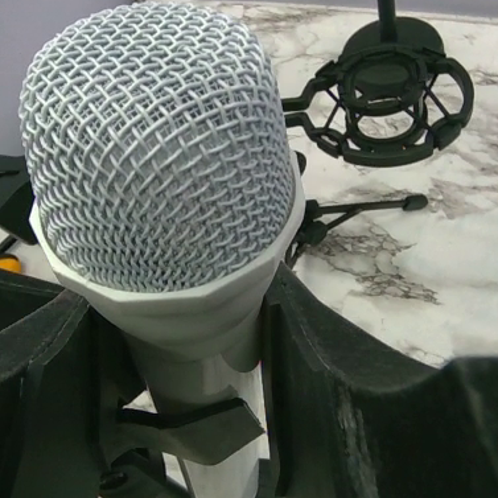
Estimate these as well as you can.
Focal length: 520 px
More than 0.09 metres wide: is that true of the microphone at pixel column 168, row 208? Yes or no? No
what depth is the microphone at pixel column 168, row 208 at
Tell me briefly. The camera sees the microphone at pixel column 168, row 208 at a depth of 0.08 metres.
